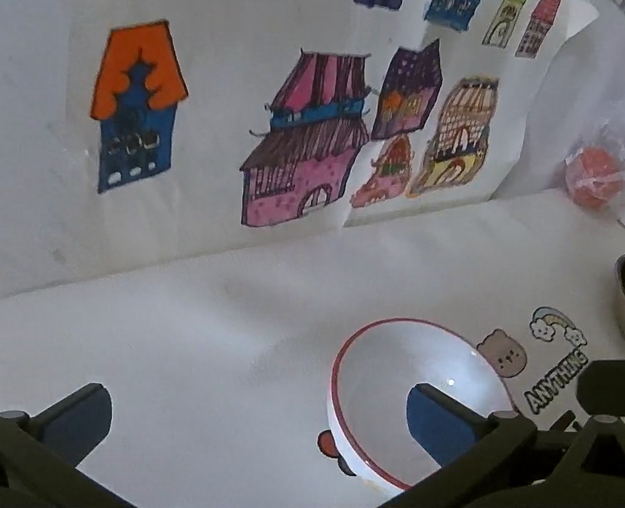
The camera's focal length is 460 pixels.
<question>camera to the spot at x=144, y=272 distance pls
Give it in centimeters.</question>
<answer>About 23.5 centimeters.</answer>
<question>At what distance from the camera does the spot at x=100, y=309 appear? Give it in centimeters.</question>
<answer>20.9 centimeters.</answer>
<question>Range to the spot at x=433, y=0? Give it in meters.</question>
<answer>Roughly 0.227 meters.</answer>
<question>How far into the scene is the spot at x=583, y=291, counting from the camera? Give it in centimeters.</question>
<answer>The depth is 35.4 centimeters.</answer>
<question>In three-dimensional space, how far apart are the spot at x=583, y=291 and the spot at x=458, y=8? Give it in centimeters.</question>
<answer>My estimate is 25.6 centimeters.</answer>
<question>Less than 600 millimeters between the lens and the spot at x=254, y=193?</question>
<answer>yep</answer>
